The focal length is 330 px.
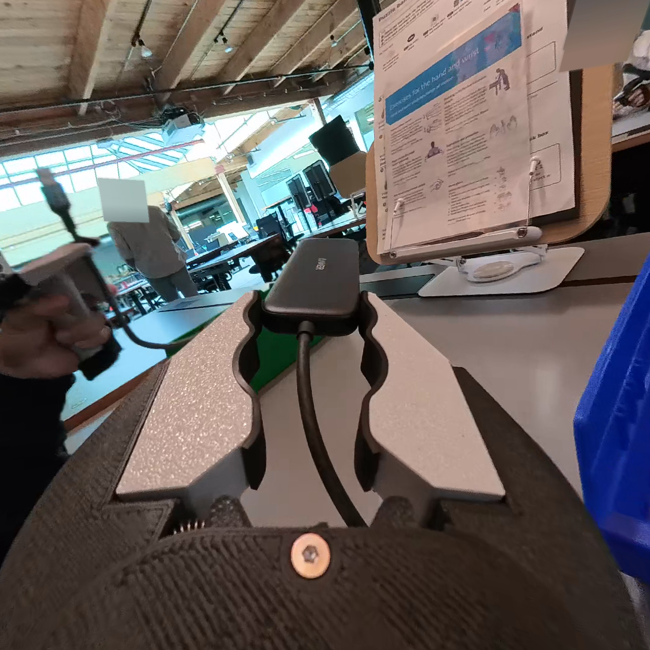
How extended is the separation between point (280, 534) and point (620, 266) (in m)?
0.59

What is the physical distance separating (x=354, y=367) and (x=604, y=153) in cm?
37.9

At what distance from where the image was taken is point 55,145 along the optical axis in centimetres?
432.4

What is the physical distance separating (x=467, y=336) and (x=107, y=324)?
44.0cm

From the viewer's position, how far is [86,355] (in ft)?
1.09

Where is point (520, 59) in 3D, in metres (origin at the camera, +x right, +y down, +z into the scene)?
(0.243, -0.331, 0.427)

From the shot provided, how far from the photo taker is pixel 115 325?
5.426 ft

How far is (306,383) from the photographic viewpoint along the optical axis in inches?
4.36

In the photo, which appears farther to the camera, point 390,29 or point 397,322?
point 390,29

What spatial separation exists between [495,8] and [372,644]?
656 mm

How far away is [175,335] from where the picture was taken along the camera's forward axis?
1042mm

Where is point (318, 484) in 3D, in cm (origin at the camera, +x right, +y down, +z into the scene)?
(-0.7, 15.2, 31.6)

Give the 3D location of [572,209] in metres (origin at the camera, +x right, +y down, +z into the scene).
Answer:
(0.281, -0.131, 0.393)

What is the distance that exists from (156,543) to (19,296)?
0.33m

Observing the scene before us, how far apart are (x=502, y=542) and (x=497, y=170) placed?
1.652ft

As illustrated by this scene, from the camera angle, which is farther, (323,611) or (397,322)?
(397,322)

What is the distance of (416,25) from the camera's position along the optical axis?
547 millimetres

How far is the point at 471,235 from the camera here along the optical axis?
0.48m

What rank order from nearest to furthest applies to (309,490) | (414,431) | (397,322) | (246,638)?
1. (246,638)
2. (414,431)
3. (397,322)
4. (309,490)

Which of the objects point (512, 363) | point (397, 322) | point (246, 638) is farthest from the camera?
point (512, 363)

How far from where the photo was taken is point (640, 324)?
0.735 feet

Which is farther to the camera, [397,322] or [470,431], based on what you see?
[397,322]

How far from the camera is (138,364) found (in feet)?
2.98
